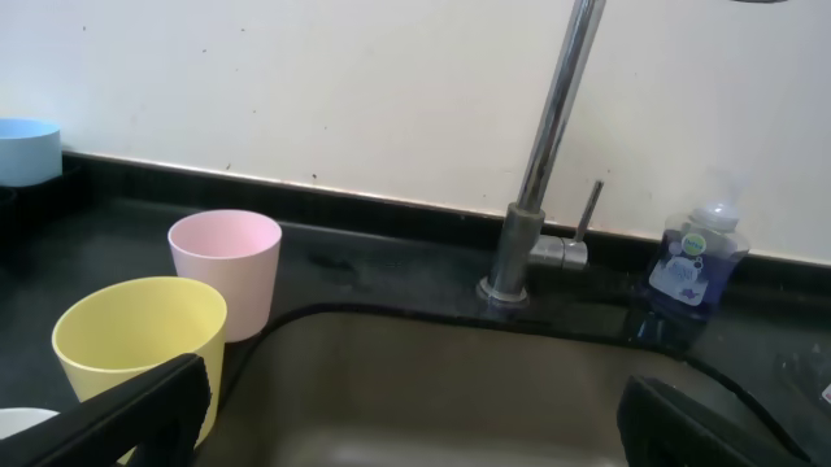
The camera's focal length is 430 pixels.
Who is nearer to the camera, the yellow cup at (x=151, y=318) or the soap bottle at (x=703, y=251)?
yellow cup
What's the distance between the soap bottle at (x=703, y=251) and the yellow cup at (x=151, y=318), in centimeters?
48.5
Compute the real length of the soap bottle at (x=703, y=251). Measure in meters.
0.128
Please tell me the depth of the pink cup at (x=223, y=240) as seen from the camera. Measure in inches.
12.9
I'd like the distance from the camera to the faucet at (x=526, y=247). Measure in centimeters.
40.6
